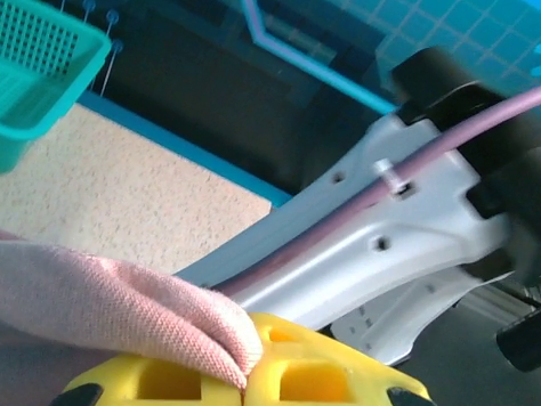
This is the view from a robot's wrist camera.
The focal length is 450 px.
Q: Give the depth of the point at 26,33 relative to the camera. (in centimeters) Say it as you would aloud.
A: fifty-nine centimetres
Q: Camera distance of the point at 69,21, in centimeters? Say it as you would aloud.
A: fifty-eight centimetres
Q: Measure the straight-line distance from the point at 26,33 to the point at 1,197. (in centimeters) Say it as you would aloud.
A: twenty-six centimetres
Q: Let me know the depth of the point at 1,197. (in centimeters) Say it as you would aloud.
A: forty-nine centimetres
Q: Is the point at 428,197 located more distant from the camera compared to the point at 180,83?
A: no
